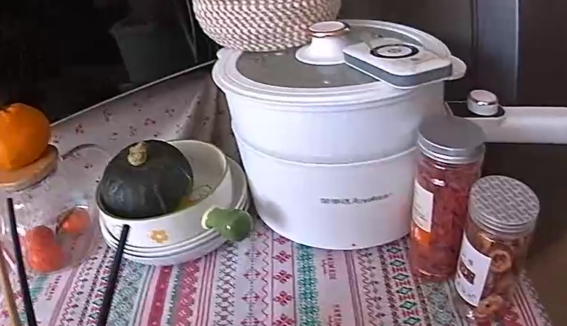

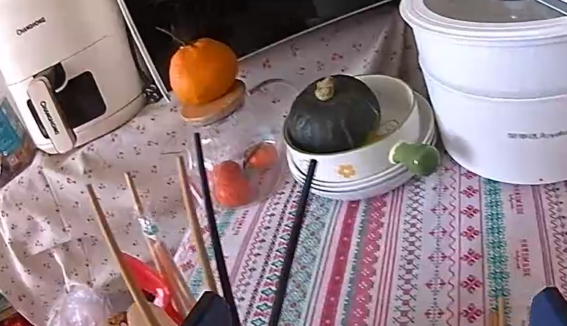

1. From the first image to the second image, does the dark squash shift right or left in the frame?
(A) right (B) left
A
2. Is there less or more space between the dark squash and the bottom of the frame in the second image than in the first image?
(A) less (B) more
B
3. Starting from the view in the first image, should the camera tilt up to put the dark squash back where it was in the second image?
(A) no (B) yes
A
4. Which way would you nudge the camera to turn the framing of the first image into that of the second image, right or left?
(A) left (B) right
A
